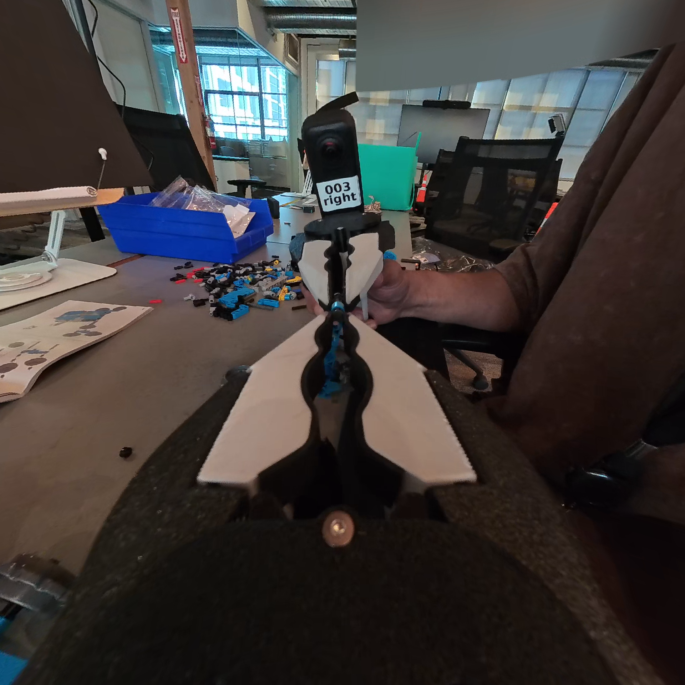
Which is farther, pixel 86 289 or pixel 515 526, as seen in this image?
pixel 86 289

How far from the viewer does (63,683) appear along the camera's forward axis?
0.037 meters

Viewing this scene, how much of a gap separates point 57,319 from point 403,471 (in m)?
0.501

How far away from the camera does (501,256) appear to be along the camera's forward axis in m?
1.166

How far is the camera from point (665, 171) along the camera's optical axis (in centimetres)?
19.2

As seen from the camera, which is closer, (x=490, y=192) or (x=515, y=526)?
(x=515, y=526)

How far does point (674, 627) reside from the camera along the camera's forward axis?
0.512 ft

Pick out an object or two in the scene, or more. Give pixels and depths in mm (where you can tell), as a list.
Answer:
- table (155,400): 271 mm
- small blue brick assembly (331,365)

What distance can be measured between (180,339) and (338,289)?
22.5 cm

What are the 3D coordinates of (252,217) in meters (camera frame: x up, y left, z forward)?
(0.304, 0.218, 0.697)

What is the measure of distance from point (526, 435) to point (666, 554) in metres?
0.110

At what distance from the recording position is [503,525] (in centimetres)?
5.6

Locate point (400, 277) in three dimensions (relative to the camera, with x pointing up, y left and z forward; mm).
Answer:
(65, -58, 286)

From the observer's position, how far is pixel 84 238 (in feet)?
9.158

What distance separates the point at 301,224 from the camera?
99.8 centimetres

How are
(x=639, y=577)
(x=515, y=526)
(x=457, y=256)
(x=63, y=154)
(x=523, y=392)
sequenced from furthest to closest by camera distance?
(x=457, y=256) > (x=63, y=154) > (x=523, y=392) > (x=639, y=577) > (x=515, y=526)

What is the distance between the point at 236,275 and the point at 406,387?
0.520 metres

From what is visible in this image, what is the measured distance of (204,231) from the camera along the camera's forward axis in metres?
0.565
